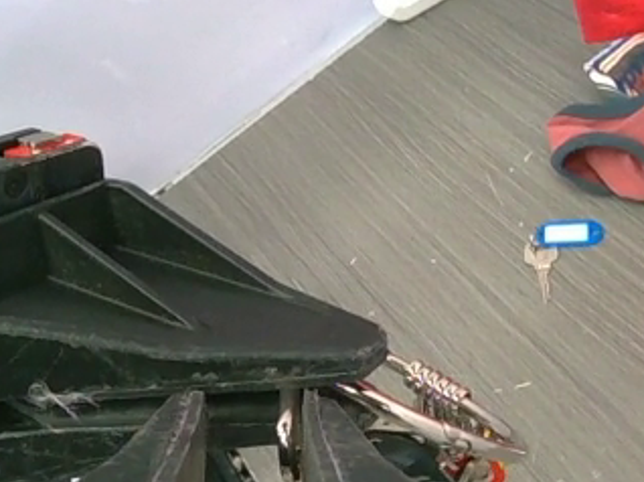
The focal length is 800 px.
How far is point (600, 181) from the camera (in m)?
0.606
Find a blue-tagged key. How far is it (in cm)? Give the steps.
Position in the image: (559, 231)
Edge pixels: (535, 232), (604, 232)
Apparent span = 604 - 535 = 69 px
Real span: about 4.9 cm
Depth = focal length * real span / apparent span = 800 * 4.9 / 69 = 56.8 cm
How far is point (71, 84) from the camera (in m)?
0.765
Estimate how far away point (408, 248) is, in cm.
65.8
